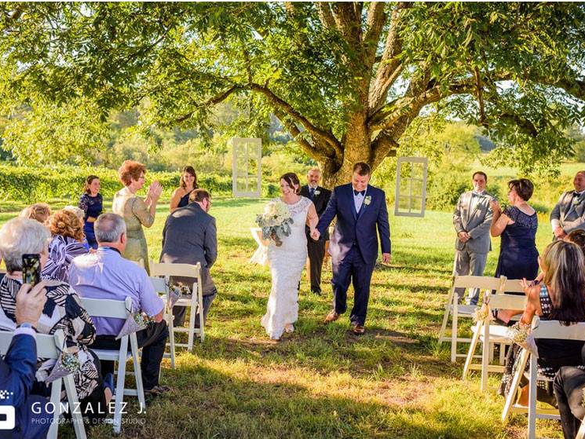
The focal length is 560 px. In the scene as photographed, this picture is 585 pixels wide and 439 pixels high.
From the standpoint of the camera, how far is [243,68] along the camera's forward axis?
376 inches

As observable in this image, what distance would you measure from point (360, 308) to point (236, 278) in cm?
382

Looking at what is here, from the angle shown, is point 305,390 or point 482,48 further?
point 482,48

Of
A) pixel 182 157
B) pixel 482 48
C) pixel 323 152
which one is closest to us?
pixel 482 48

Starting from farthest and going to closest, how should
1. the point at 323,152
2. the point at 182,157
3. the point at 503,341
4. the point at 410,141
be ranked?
the point at 182,157, the point at 410,141, the point at 323,152, the point at 503,341

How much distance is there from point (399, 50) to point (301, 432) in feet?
25.8

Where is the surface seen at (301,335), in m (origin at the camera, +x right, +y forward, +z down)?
(0.11, 6.81, 1.41)

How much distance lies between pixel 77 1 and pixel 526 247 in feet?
23.1

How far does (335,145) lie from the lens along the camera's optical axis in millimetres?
11057

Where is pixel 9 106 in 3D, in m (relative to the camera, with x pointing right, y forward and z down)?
(-4.94, 9.81, -1.97)

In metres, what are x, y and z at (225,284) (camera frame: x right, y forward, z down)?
(-1.15, 9.69, 1.12)

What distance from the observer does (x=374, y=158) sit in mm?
10934

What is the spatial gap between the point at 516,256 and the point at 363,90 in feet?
14.5

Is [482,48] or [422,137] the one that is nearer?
[482,48]

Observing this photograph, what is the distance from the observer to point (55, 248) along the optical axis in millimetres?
4943

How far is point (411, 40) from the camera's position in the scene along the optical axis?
666 centimetres

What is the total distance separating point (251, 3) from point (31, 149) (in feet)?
17.3

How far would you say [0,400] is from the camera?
2.65 metres

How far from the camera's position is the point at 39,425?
10.3 feet

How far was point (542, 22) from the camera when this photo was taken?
700 centimetres

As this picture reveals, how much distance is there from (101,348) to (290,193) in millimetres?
3143

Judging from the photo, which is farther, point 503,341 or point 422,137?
point 422,137

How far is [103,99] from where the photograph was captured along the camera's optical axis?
7829 mm
